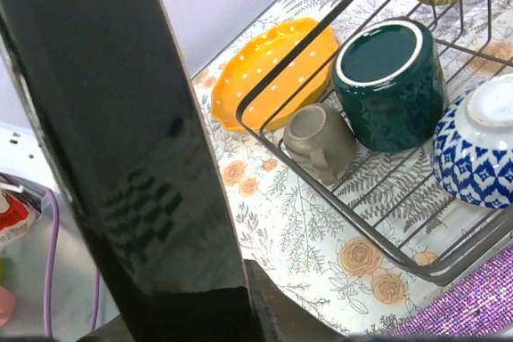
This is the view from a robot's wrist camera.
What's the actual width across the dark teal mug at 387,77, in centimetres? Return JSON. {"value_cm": 8.5}
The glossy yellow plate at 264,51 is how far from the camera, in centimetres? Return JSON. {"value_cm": 58.6}
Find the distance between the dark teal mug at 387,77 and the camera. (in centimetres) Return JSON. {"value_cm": 30.3}
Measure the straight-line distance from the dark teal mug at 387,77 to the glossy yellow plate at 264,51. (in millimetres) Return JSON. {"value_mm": 324}
